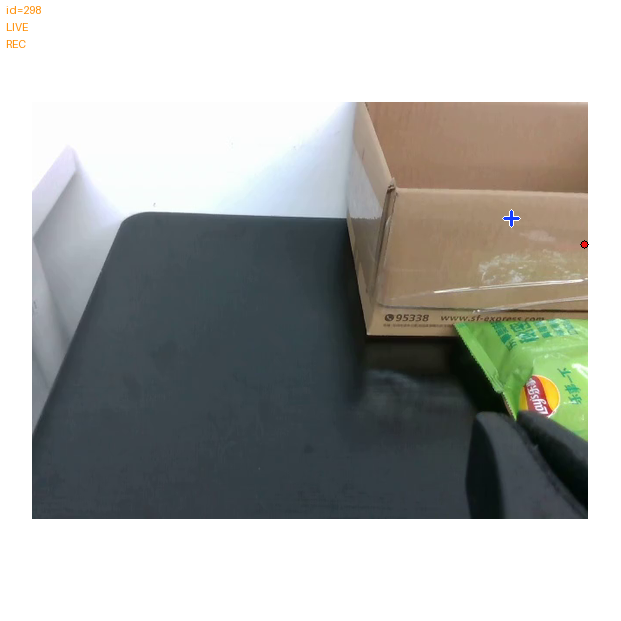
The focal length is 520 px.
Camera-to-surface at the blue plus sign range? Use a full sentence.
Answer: The surface at the blue plus sign sits 40.1 centimeters from the camera.
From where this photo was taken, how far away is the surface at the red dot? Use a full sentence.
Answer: In camera coordinates, the surface at the red dot has a depth of 41.8 centimeters.
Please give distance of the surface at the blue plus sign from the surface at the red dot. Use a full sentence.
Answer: The vector from the surface at the blue plus sign to the surface at the red dot has a length of 6.9 centimeters.
